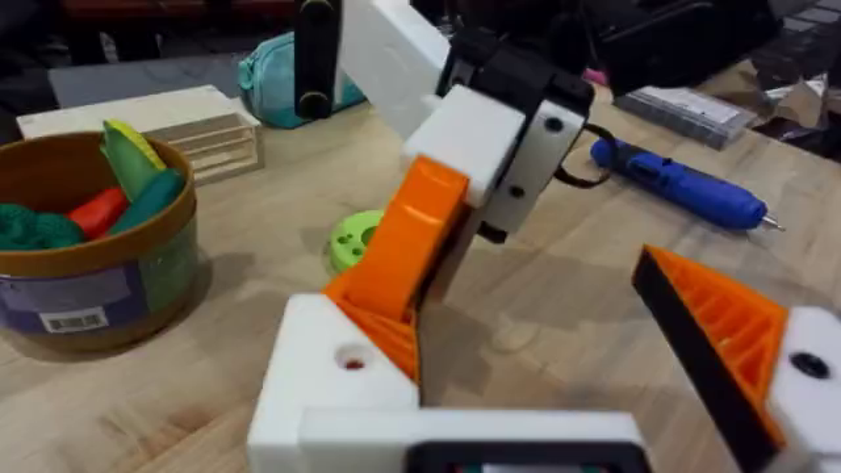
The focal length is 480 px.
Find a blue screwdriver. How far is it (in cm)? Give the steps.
Location: (677, 184)
Opposite edges: (670, 201), (687, 165)
Size in the image = √((687 - 670)² + (201 - 165)²) = 40 px
Physical size ≈ 4.5 cm
Depth = focal length × physical size / size in the image = 480 × 4.5 / 40 = 54.0 cm
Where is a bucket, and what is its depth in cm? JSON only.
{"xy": [91, 250], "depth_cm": 25.8}
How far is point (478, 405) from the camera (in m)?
0.328
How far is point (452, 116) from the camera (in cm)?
18.3
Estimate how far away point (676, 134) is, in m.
0.750
